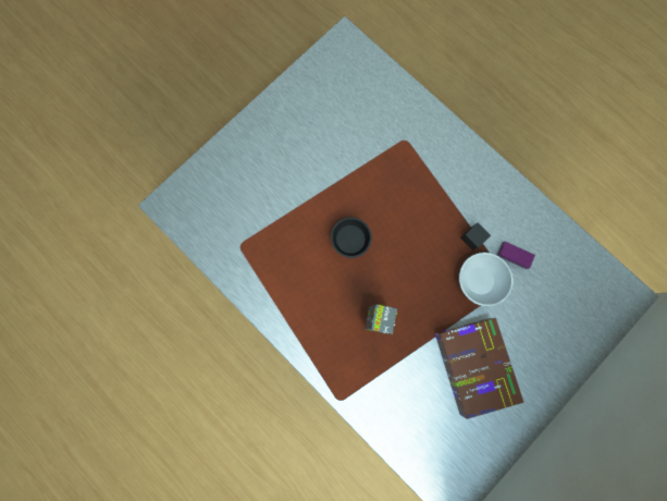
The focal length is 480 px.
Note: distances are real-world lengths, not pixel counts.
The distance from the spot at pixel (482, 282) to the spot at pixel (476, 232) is 10.1cm.
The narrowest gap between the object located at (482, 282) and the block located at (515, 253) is 1.6cm.
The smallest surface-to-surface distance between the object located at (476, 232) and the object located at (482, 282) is 1.1cm.
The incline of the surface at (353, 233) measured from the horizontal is 0 deg.
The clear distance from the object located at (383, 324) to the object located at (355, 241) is 9.7cm.
